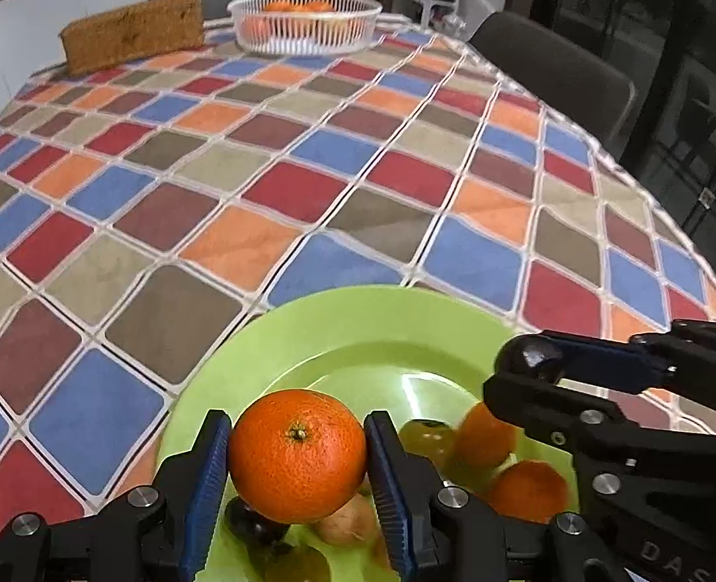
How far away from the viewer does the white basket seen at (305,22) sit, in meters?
Approximately 0.523 meters.

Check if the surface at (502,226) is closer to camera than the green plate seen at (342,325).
No.

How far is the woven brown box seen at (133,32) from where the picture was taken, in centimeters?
The woven brown box seen at (133,32) sits about 51.0 centimeters away.

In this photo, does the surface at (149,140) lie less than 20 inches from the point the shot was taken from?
Yes.

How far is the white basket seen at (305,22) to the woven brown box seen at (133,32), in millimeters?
Around 295 millimeters.

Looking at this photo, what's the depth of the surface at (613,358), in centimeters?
13.0 centimeters.

